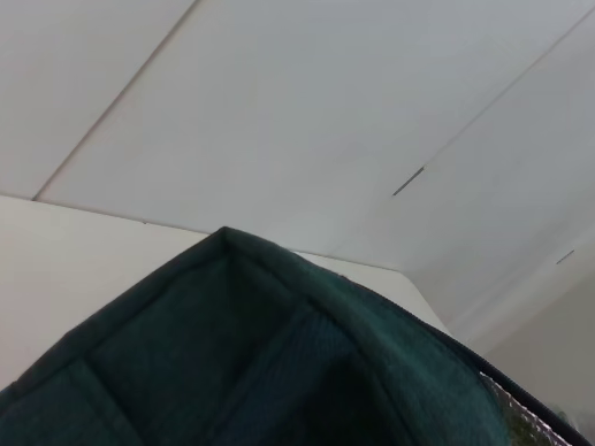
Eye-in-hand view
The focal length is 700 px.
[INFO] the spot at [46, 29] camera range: 37 centimetres
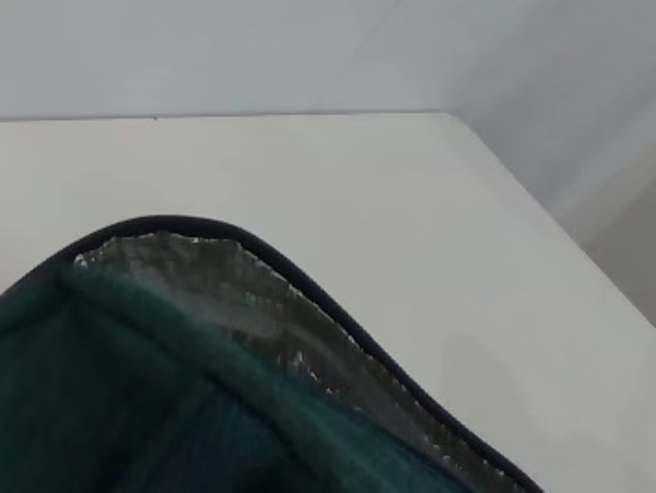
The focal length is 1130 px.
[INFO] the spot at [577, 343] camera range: 79 centimetres
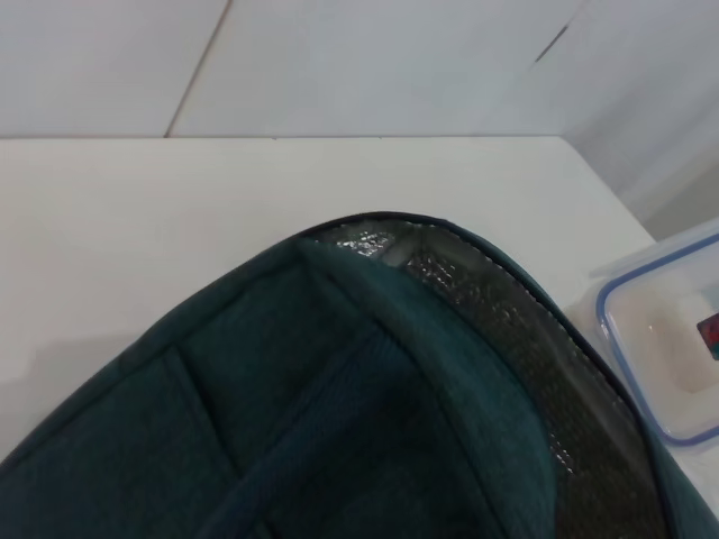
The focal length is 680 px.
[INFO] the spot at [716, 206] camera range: 170 centimetres
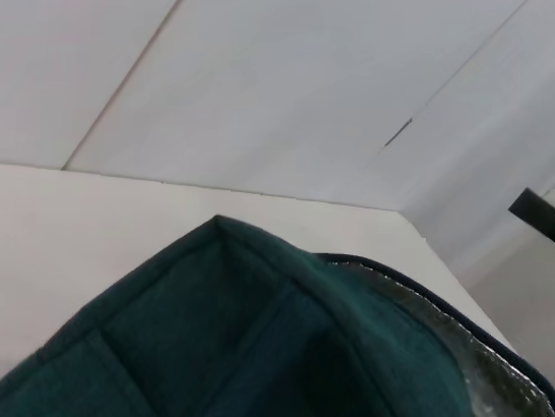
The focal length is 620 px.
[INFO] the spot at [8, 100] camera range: 40 centimetres
